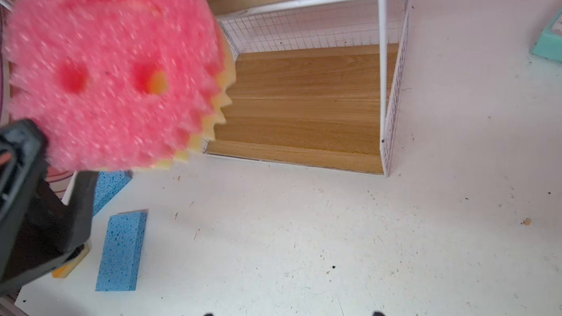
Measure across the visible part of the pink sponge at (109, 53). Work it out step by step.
Real size: about 10.4 cm
Edges: (6, 53), (222, 53)
Apparent size = 222 - 6 = 216 px
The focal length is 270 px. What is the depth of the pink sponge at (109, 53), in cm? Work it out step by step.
Distance from the camera = focal length * real size / apparent size = 270 * 10.4 / 216 = 13.0 cm
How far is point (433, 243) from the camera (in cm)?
30.3
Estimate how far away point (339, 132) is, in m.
0.38
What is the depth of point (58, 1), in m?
0.13
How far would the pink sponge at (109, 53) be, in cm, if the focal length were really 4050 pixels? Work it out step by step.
Distance from the camera = focal length * real size / apparent size = 4050 * 10.4 / 216 = 195.0 cm
